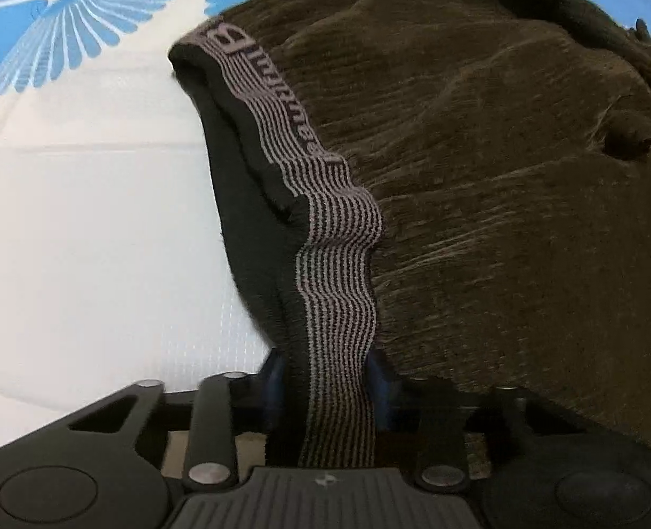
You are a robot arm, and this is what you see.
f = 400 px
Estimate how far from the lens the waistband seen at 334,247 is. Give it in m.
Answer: 0.175 meters
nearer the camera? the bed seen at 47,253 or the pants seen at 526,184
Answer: The bed
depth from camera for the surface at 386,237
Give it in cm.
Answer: 18.6 centimeters
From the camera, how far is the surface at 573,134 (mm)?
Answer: 236 millimeters
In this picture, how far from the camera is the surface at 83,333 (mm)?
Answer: 172 millimeters
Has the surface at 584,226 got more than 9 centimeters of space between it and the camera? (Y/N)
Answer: Y
